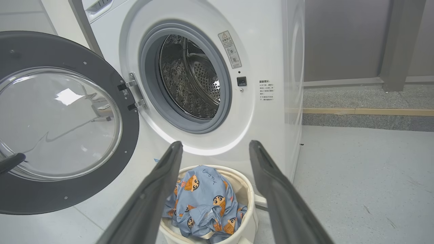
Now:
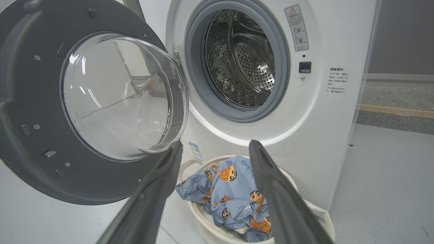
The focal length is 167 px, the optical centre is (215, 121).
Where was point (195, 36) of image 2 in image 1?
[148, 57]
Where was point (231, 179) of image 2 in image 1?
[194, 188]
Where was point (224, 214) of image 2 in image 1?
[189, 223]
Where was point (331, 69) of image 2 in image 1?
[260, 81]
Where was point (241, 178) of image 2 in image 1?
[203, 185]
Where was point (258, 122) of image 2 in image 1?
[213, 131]
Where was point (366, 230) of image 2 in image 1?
[320, 217]
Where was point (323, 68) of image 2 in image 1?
[255, 81]
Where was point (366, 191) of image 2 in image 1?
[317, 182]
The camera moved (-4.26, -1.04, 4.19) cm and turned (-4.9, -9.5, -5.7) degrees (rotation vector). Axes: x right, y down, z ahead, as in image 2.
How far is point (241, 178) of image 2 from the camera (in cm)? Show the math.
Same point in image 1: (203, 185)
Lens distortion: small
With the camera's turn undone = (203, 185) rotated by (4.9, 9.5, 5.7) degrees = (225, 169)
Disparity in x = 225 − 241 = -16 px
Pixels from centre = 225 − 215 = 10 px
Depth = (focal length × move right − pixels from centre × move ahead) ÷ disparity = (167 × (-4.26) − 10 × 4.19) ÷ (-16) = (-711.42 − 41.9) ÷ (-16) = -753.32 ÷ (-16) = 47.1 cm
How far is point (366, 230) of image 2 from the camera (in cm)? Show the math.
Same point in image 1: (320, 217)
Lens distortion: too large to triangulate
Depth by eye ≈ 46.5 cm
